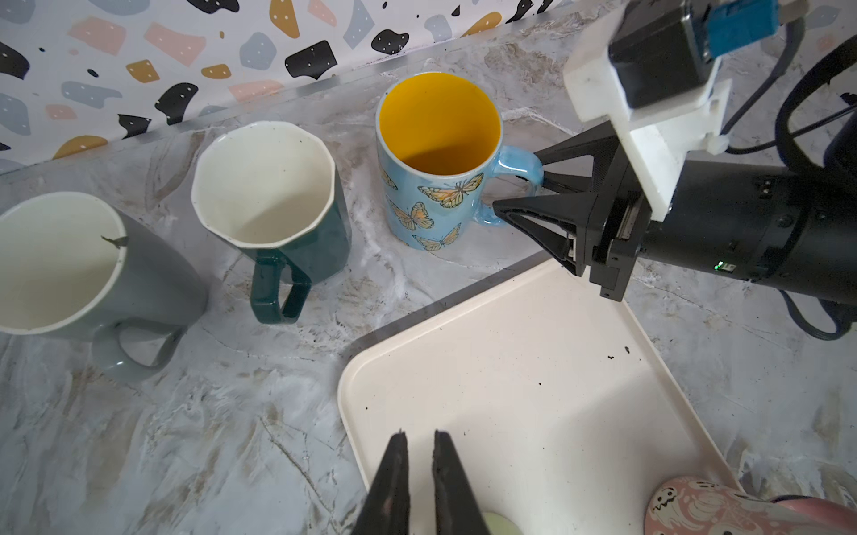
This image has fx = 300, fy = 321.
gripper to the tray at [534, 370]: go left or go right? right
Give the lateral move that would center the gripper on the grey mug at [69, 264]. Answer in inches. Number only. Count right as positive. -9.1
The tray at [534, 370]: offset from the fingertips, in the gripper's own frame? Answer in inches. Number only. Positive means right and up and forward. (4.0, -4.0, 5.7)
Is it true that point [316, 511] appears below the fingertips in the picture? Yep.
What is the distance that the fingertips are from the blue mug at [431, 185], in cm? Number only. 14.8
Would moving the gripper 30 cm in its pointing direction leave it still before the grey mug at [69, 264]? Nope.
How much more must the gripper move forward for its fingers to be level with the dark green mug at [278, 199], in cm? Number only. 17.9
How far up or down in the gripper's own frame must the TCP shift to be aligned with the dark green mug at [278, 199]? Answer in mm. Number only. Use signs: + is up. 35
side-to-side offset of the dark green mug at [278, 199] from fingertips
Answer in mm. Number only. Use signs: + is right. -111
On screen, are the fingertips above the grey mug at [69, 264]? Nope.
